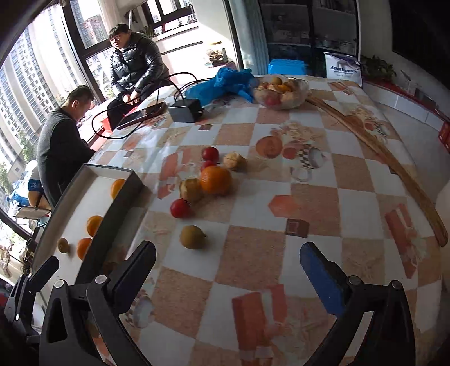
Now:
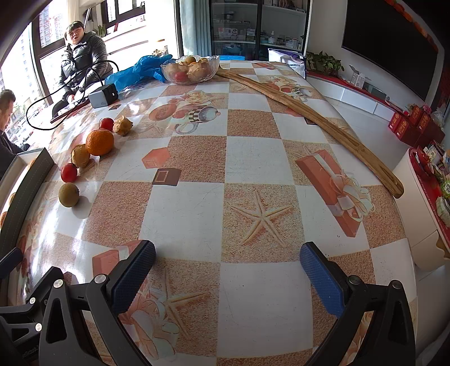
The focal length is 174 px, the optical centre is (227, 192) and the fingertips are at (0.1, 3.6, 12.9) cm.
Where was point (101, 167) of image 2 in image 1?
[220, 207]
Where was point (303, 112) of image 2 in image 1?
[387, 160]
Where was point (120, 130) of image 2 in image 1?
[235, 167]
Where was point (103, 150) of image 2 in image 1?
[224, 190]
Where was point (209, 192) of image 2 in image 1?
[331, 245]
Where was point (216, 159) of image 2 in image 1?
[333, 213]
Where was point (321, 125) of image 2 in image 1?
[400, 175]
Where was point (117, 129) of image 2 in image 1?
[231, 166]
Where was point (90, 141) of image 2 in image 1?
[209, 180]
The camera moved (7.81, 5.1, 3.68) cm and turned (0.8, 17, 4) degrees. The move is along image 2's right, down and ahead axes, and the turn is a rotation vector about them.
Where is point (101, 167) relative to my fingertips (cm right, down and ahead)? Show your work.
In image 1: (220, 207)
Lens distortion: too large to triangulate
Depth ~ 15.8 cm
Right of the camera ~ -14.3 cm
Down from the camera ~ -2.8 cm
From the fingertips = (right, down, depth) - fingertips = (-14.3, -2.8, 15.8) - (0.1, 3.6, 12.9) = (-14.4, -6.4, 2.9) cm
Between the fingers? no
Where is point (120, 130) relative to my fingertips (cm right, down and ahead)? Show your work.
In image 1: (235, 167)
Lens distortion: too large to triangulate
Depth ~ 18.2 cm
Right of the camera ~ -13.6 cm
Down from the camera ~ -7.9 cm
From the fingertips = (right, down, depth) - fingertips = (-13.6, -7.9, 18.2) - (0.1, 3.6, 12.9) = (-13.7, -11.5, 5.3) cm
Between the fingers? no
